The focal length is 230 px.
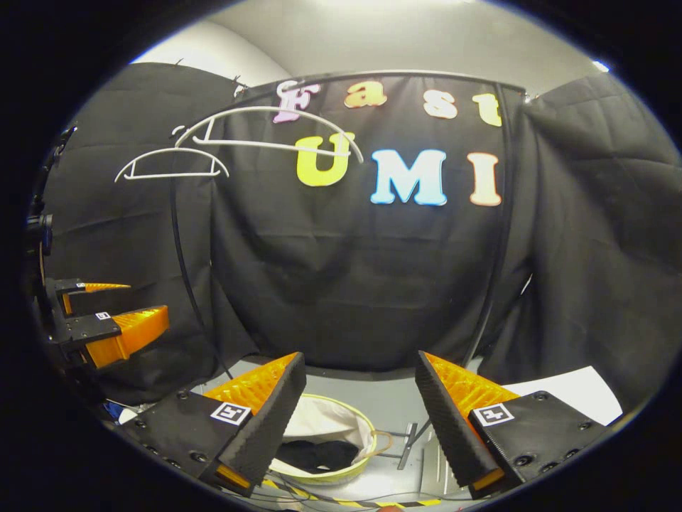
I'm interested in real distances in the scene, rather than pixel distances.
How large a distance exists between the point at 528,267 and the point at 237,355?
1.723 metres

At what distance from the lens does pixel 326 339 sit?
1.119 m

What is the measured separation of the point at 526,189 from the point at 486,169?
0.227 metres

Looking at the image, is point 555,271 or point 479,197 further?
point 479,197

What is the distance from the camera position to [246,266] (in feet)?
3.616

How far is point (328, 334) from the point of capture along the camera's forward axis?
3.640ft

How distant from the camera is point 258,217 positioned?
1.073 meters

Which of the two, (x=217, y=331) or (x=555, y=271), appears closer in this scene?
(x=555, y=271)

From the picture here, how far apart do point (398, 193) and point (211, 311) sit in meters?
1.168

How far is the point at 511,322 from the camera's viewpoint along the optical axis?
3.137ft

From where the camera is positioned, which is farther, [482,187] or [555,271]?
[482,187]

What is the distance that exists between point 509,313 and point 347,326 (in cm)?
90.9

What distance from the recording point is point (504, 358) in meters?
0.947

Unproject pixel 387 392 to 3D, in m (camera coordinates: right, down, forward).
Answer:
(0.235, 0.848, 1.031)

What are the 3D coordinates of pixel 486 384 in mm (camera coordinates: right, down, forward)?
(74, 77, 83)

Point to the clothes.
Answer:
[317,454]

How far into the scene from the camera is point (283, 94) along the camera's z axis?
1025mm

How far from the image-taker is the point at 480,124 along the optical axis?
812 millimetres

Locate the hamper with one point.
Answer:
(361, 427)
